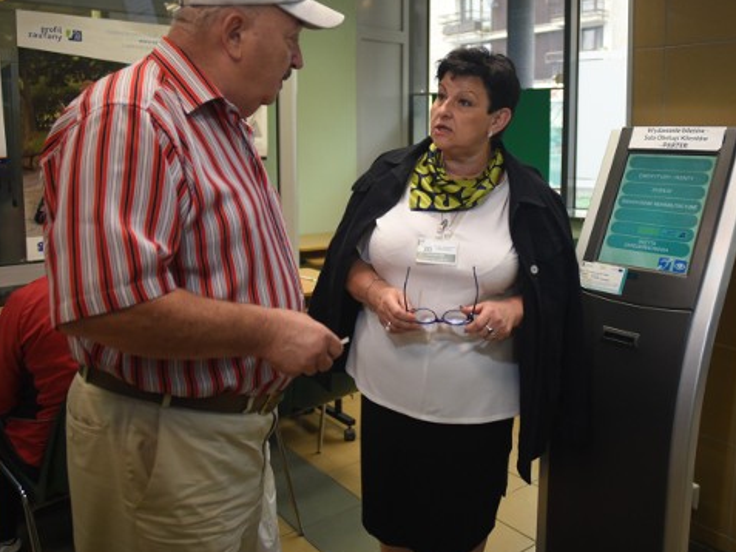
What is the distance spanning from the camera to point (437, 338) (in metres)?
1.68

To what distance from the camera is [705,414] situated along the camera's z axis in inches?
85.6

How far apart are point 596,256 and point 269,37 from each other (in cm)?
118

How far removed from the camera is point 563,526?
6.63 feet

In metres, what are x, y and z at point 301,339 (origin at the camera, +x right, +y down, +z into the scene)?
(-0.10, 0.10, 1.08)

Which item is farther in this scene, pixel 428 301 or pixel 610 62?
pixel 610 62

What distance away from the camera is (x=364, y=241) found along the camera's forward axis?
179cm

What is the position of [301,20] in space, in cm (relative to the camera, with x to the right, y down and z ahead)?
(-11, -42, 119)

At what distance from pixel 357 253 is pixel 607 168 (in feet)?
2.52

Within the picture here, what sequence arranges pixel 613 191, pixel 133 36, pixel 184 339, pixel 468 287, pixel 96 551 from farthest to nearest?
pixel 133 36
pixel 613 191
pixel 468 287
pixel 96 551
pixel 184 339

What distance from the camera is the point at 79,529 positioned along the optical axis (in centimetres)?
132

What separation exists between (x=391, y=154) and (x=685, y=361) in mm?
881

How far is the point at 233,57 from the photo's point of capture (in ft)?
3.78

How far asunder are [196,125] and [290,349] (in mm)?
372

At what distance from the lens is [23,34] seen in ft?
9.22

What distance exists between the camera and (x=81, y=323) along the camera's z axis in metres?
1.01

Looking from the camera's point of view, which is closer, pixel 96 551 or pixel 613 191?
pixel 96 551

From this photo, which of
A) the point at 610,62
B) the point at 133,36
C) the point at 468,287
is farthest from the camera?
the point at 610,62

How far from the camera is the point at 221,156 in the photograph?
1.14 m

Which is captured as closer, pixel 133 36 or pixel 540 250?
pixel 540 250

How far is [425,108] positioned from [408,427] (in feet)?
13.1

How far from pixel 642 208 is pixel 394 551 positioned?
1108 millimetres

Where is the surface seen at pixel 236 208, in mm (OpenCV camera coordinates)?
(-203, -104, 1122)
